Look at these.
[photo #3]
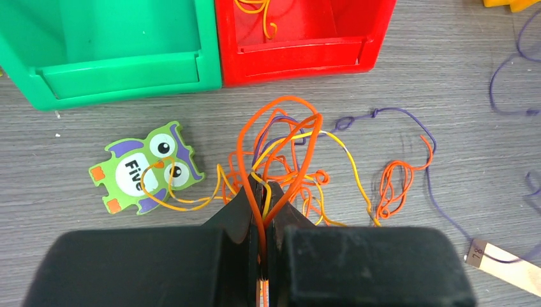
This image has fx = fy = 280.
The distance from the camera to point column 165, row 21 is 22 cm.
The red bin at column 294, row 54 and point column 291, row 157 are 8 cm apart.
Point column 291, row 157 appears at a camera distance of 24 cm.
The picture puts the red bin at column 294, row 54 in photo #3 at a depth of 19 cm.
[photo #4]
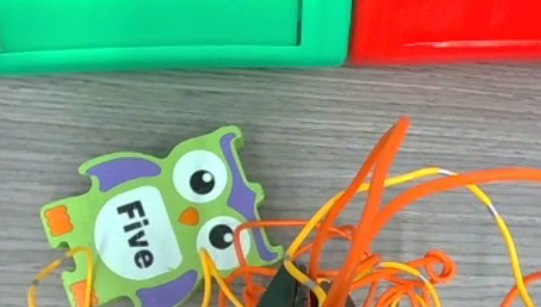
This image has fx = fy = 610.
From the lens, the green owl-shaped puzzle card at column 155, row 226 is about 20 cm away.
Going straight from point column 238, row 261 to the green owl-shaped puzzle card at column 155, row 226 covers 3 cm.
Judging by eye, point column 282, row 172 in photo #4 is 22 cm from the camera.
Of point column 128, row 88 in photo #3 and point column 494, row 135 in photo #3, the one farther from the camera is point column 494, row 135 in photo #3.
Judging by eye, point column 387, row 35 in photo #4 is 19 cm from the camera.
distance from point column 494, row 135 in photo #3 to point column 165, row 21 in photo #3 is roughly 32 cm
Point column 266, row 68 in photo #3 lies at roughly 20 cm from the camera.
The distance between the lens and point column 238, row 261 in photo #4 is 20 cm.
